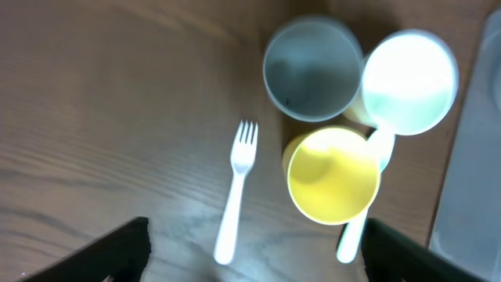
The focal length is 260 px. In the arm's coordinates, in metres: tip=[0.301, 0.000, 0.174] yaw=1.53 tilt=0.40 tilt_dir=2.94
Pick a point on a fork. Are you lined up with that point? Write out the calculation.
Fork: at (243, 157)
Spot straight below the gripper: (240, 162)
Error right in the image ≈ 0.003 m
Error up in the image ≈ 0.006 m
Image right, in the arm's axes = (cos(yaw), sin(yaw)) = (cos(1.53), sin(1.53)) = (0.041, 0.999)
Image up, in the arm's axes = (-sin(yaw), cos(yaw)) = (-0.999, 0.041)
Move = error right × image right + error up × image up = 0.003 × (0.041, 0.999) + 0.006 × (-0.999, 0.041) = (-0.006, 0.003) m
Target = tip + move = (0.301, 0.000) + (-0.006, 0.003) = (0.295, 0.003) m
Distance to move = √((-0.006)² + 0.003²) = 0.007 m
Lined up (within 0.02 m)? 0.007 < 0.02, so yes
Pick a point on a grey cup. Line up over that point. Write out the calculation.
Grey cup: at (311, 63)
Spot straight below the gripper: (240, 162)
Error right in the image ≈ 0.072 m
Error up in the image ≈ 0.103 m
Image right, in the arm's axes = (cos(yaw), sin(yaw)) = (cos(1.53), sin(1.53)) = (0.041, 0.999)
Image up, in the arm's axes = (-sin(yaw), cos(yaw)) = (-0.999, 0.041)
Move = error right × image right + error up × image up = 0.072 × (0.041, 0.999) + 0.103 × (-0.999, 0.041) = (-0.100, 0.076) m
Target = tip + move = (0.301, 0.000) + (-0.100, 0.076) = (0.201, 0.076) m
Distance to move = √((-0.100)² + 0.076²) = 0.126 m
Lined up to begin with (within 0.02 m)? 0.126 ≥ 0.02, so no
